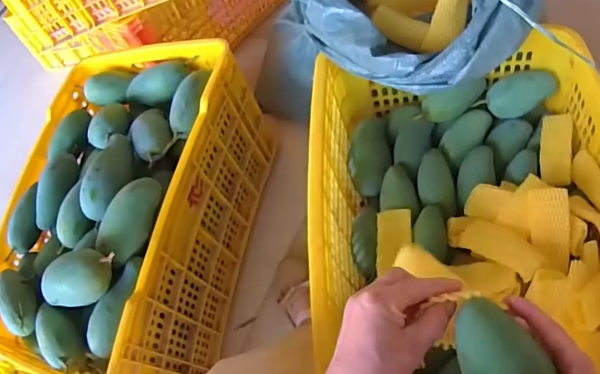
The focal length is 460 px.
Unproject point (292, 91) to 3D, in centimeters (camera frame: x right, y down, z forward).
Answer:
(-2.0, -19.3, 92.7)

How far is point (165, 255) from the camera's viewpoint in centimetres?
65.1

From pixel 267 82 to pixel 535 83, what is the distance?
562 millimetres

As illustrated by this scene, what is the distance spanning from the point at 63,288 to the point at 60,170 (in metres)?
0.297

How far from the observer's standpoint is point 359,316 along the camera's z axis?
31.3 cm

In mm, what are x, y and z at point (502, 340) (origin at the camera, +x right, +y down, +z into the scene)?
(139, 107, 286)

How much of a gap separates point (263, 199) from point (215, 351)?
318mm

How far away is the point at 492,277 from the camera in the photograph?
552 mm

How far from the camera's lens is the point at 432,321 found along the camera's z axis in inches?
12.43

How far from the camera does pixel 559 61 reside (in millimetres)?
656

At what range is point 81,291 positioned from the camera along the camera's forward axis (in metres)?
0.564

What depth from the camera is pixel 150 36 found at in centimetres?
101.7

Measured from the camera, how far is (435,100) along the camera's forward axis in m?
0.698

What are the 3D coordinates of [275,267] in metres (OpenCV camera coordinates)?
(-0.050, 0.156, 0.902)

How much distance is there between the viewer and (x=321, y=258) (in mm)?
528

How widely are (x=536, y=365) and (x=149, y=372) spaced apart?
529mm
